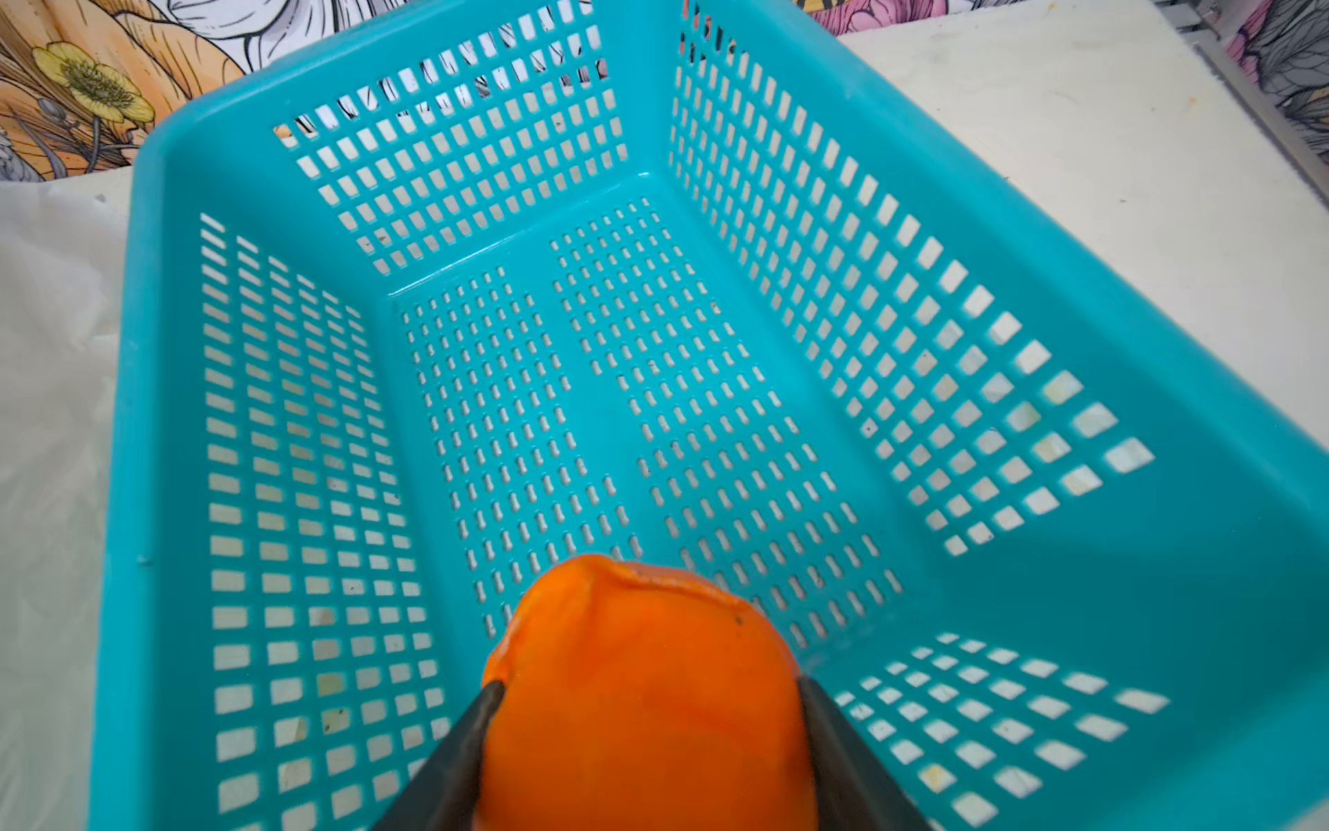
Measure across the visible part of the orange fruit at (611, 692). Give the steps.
Actual span ≈ 5.1 cm
Endpoints: (505, 692), (799, 692)
Span in pixels = 799 − 505 = 294 px
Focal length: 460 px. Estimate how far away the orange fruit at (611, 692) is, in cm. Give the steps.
Distance from the camera = focal length × actual span ÷ span in pixels = 460 × 5.1 ÷ 294 = 8.0 cm
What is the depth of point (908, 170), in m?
0.147
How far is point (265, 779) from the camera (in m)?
0.123
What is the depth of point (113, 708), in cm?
10.9
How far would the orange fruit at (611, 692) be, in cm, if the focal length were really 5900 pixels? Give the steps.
Distance from the camera = focal length × actual span ÷ span in pixels = 5900 × 5.1 ÷ 294 = 102.3 cm
